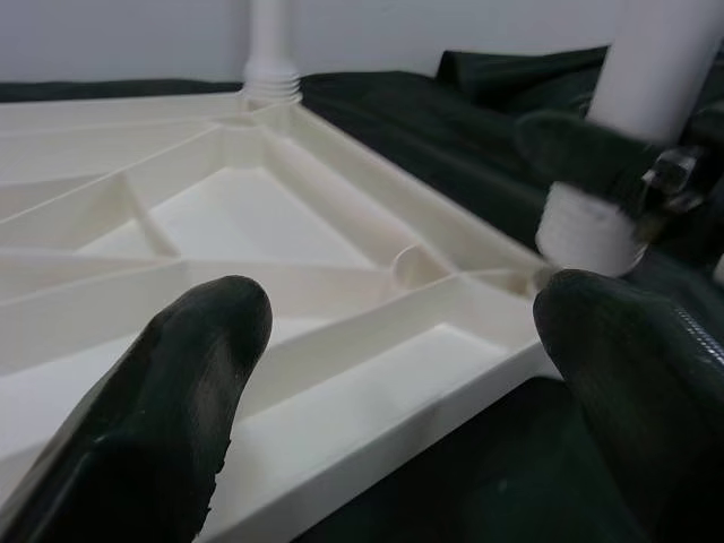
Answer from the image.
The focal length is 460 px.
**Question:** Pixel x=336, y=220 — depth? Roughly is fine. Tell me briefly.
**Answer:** About 0.29m from the camera.

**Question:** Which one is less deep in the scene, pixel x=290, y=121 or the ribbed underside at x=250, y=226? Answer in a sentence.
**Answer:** It looks like the ribbed underside at x=250, y=226 is nearer.

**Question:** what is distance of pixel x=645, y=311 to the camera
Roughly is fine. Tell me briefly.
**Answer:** Depth: 0.07m.

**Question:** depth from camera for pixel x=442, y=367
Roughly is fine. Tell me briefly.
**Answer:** Depth: 0.20m.

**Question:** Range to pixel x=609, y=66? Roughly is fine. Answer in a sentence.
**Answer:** I'd say 0.18m.

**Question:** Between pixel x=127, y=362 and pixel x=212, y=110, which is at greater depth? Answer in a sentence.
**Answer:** That's pixel x=212, y=110.

